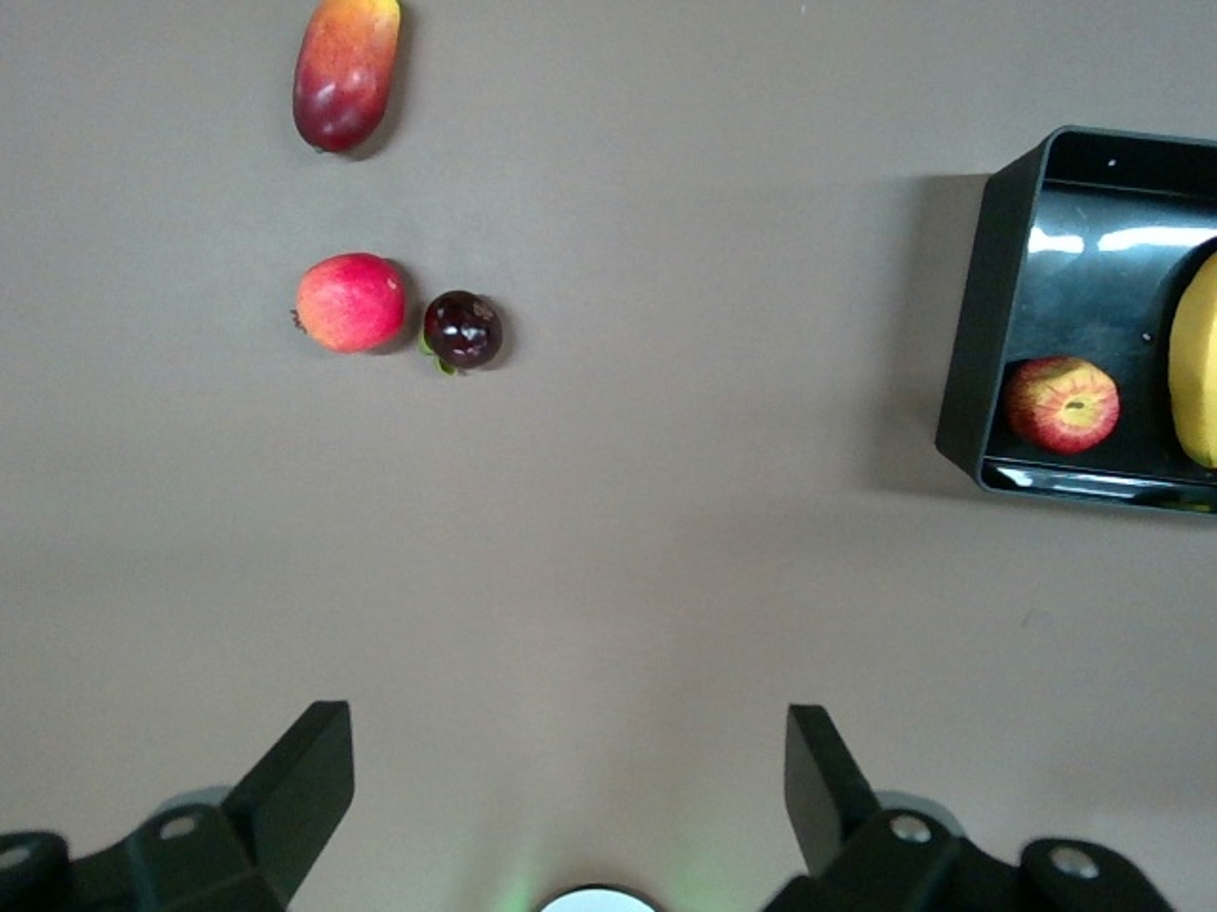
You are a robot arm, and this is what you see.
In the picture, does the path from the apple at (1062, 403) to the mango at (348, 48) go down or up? Up
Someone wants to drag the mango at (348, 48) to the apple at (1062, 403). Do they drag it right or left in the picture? Right
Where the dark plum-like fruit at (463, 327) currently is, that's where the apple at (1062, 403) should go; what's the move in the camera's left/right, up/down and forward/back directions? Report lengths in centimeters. 43.9 centimeters left, 5.9 centimeters up and 2.1 centimeters forward
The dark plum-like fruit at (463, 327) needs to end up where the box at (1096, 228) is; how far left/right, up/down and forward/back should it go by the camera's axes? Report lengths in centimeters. 49.0 centimeters right, 8.2 centimeters up and 1.8 centimeters forward
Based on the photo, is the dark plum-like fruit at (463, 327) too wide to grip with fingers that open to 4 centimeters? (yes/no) Yes
